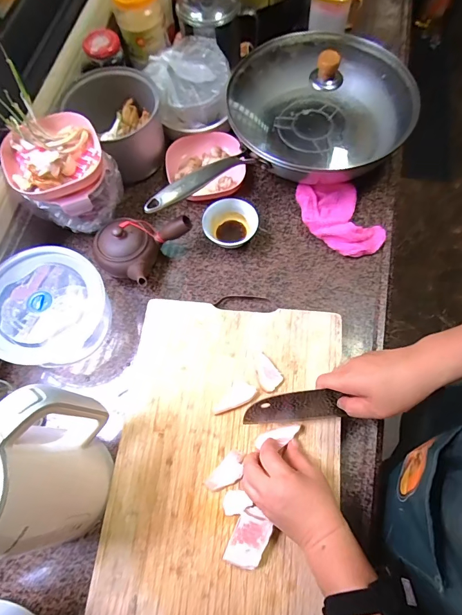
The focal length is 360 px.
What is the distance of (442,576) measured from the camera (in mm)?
289

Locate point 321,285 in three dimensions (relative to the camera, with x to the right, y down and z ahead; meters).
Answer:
(0.154, -0.035, 0.614)

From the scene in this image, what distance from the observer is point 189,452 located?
49.6 centimetres

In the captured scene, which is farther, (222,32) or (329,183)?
(222,32)

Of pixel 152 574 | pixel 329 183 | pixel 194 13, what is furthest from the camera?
pixel 194 13

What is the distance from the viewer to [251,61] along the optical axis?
77.4 cm

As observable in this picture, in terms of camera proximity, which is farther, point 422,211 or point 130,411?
point 422,211

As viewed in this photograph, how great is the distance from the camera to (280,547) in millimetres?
435

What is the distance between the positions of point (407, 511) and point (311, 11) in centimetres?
96.9

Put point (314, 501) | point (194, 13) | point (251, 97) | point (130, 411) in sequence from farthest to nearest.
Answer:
point (251, 97) > point (194, 13) > point (130, 411) > point (314, 501)

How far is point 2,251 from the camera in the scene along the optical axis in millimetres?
580

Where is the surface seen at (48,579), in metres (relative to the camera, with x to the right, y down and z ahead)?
(-0.243, 0.364, 0.457)

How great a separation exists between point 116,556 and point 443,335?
47.8 cm

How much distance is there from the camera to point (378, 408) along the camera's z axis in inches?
14.73

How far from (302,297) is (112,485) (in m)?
0.406

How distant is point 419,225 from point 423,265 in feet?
0.627

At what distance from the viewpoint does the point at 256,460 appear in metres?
0.445

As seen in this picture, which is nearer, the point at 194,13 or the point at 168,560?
the point at 168,560

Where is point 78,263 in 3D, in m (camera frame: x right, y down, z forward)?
(-0.229, -0.063, 0.558)

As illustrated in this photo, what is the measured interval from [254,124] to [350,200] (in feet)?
0.935

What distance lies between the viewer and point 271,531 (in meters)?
0.426

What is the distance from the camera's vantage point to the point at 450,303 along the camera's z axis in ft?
4.714

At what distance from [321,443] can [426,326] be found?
1.139 metres
